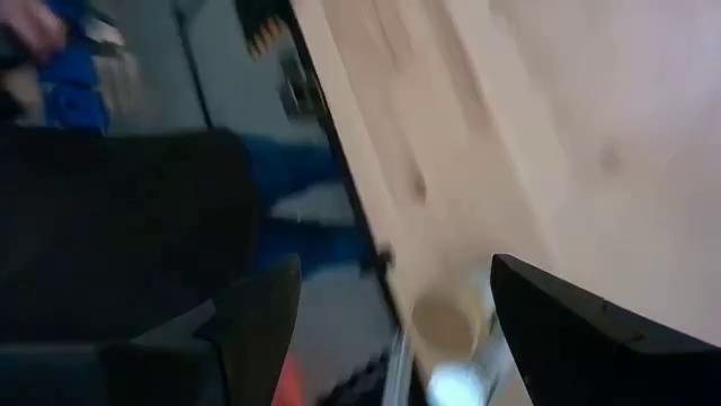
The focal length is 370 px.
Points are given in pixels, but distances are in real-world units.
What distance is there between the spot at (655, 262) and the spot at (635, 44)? 16.2 cm
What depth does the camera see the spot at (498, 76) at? 32.9 cm
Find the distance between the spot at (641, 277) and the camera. 27.8 cm
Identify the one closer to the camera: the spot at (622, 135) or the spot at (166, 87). The spot at (622, 135)
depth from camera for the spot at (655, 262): 27.1 cm
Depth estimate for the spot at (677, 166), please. 25.6 cm
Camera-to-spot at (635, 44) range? 26.3 cm
